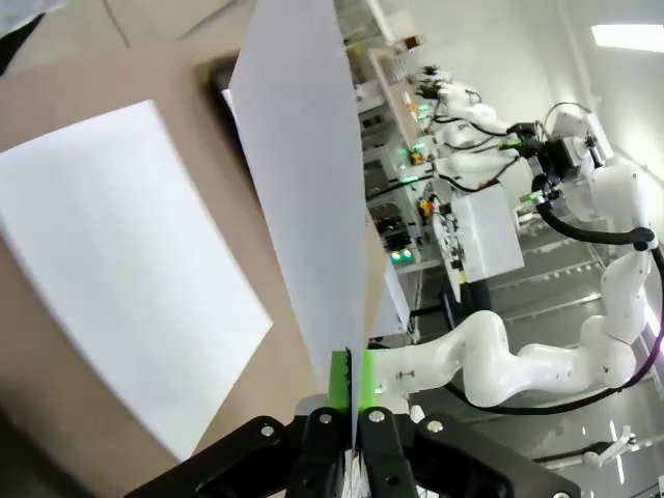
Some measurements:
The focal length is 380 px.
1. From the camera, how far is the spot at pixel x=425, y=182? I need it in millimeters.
2434
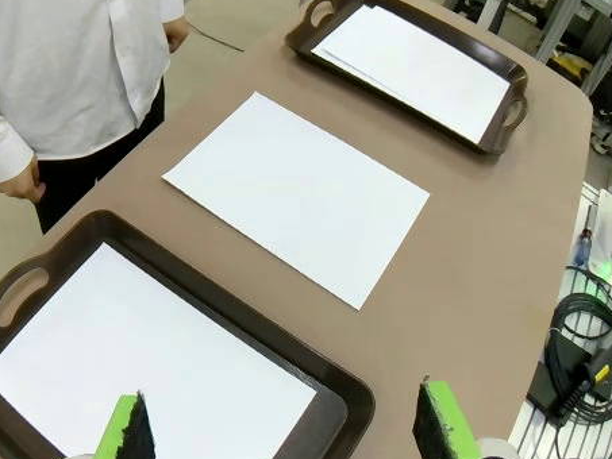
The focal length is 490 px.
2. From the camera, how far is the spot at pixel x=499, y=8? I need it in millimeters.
2228
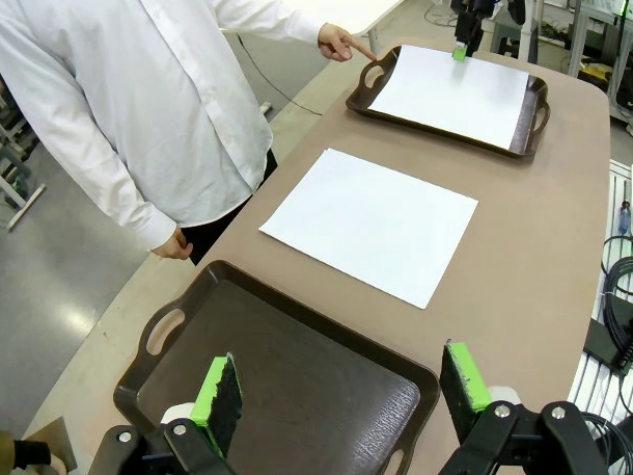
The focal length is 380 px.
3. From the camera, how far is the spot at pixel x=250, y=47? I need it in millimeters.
2819
